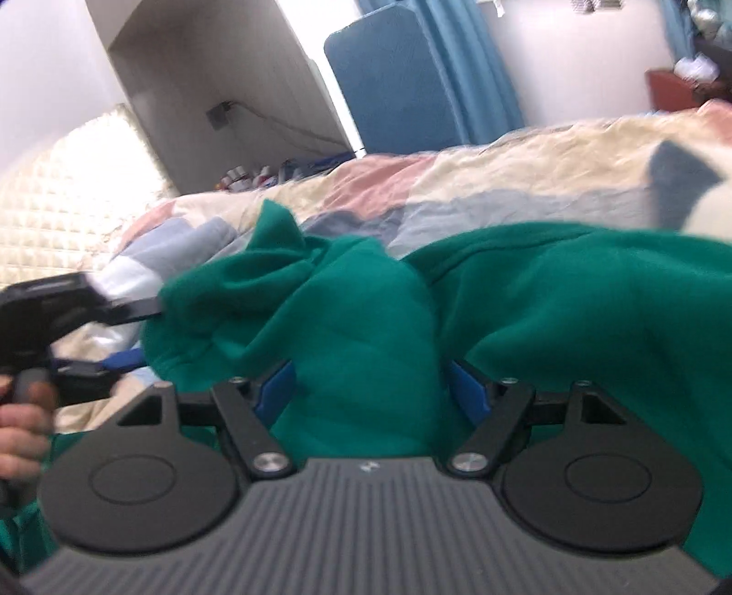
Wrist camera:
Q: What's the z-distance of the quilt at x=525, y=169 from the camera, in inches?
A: 14.7 in
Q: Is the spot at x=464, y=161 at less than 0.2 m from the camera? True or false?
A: false
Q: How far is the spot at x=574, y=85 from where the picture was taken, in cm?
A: 151.5 cm
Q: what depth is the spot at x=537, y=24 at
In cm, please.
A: 135.4 cm
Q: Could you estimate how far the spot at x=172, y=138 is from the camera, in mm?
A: 1025 mm
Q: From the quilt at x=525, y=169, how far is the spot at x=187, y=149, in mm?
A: 1214 mm
